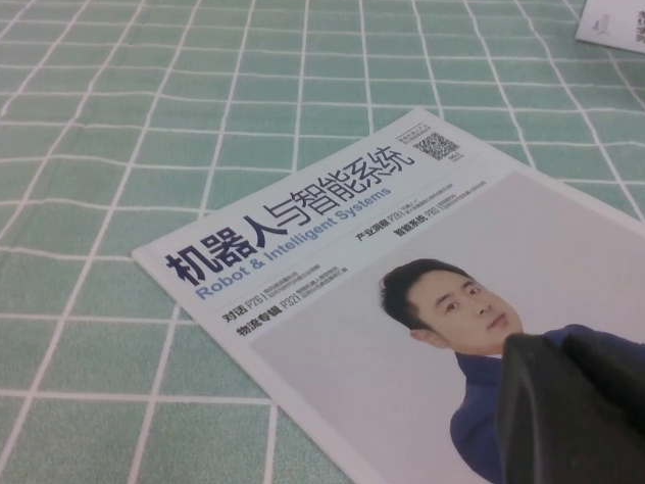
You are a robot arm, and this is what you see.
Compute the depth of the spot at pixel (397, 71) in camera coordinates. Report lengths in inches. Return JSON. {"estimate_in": 18.6}
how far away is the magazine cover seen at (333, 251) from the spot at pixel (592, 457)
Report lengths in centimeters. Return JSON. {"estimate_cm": 24.7}
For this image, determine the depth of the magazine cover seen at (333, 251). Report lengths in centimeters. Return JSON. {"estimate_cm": 31.7}
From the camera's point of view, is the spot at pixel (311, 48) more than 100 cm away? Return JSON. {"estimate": false}
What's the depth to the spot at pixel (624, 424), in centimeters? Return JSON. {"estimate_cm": 8.3}
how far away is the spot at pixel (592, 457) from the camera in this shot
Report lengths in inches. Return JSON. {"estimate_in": 2.9}
